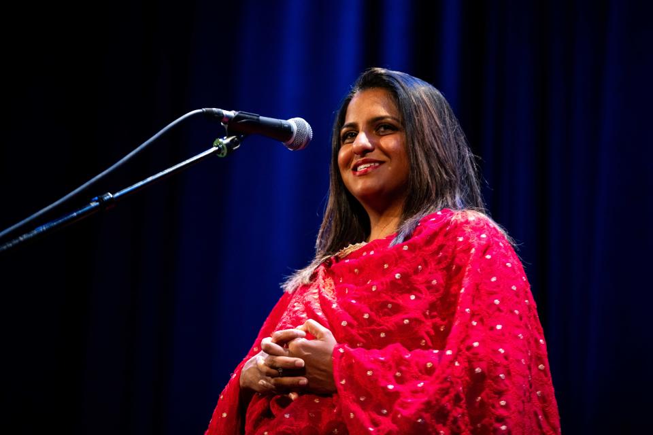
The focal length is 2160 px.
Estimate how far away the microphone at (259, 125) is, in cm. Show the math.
Opposite edges: (203, 113), (310, 126)
Real size across the view ≈ 16.4 cm
Size in pixels = √((310 - 203)² + (126 - 113)²) = 108 px
Depth = focal length × real size / size in pixels = 2160 × 16.4 / 108 = 328.0 cm
